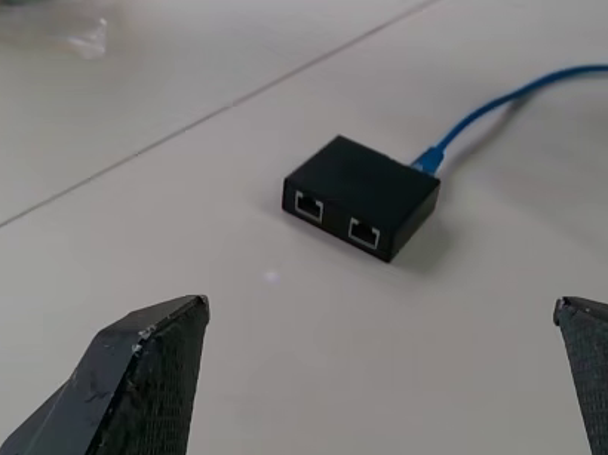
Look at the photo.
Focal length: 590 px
[request] is pixel x=116, y=17 more distant from the lens than pixel x=369, y=251
Return a boolean.
[reply] True
[request] From the camera, how far is pixel x=103, y=432 (millimetres)?
[reply] About 61 mm
[request] I need to know which of pixel x=522, y=208 and pixel x=85, y=45 is farther from the camera.
[reply] Pixel x=85, y=45
